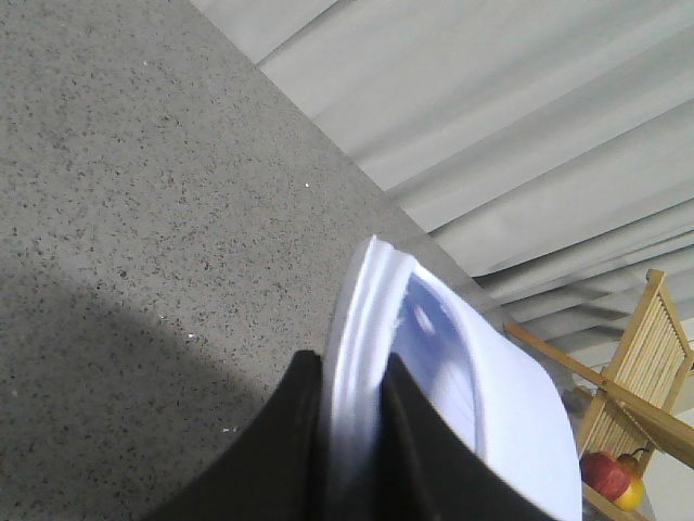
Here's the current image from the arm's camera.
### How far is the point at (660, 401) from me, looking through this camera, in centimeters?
It's roughly 112.8 cm from the lens.

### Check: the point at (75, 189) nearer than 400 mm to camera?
yes

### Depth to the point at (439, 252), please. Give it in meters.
I'd estimate 0.839 m.

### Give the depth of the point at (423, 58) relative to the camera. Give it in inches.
It's about 22.8 in away.

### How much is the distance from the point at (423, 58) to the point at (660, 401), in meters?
0.956 m or so.

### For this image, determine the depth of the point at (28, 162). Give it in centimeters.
Estimated at 29.1 cm.

